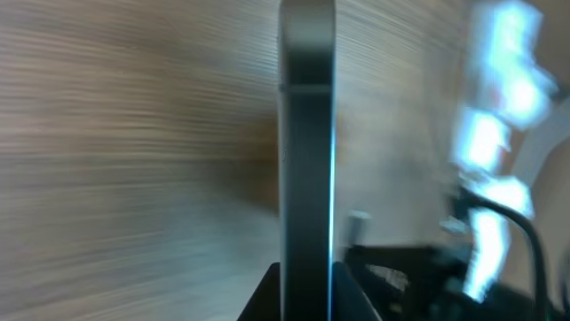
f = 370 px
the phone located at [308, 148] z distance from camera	6 cm
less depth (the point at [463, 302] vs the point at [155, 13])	The point at [155, 13]
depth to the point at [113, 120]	18 cm
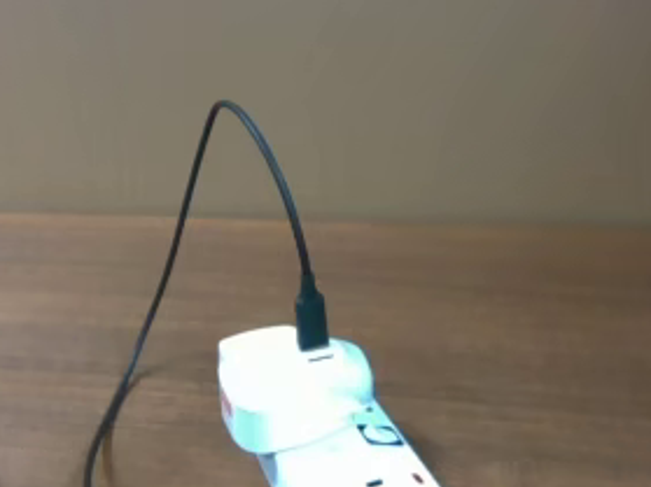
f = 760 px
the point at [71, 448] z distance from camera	38 cm
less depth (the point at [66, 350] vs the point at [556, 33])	The point at [66, 350]
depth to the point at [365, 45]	59 cm
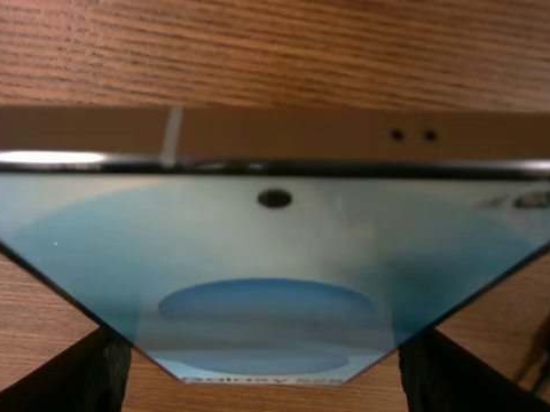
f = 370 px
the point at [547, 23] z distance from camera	10 cm
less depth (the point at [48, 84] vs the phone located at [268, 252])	The phone located at [268, 252]
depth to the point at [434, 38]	10 cm
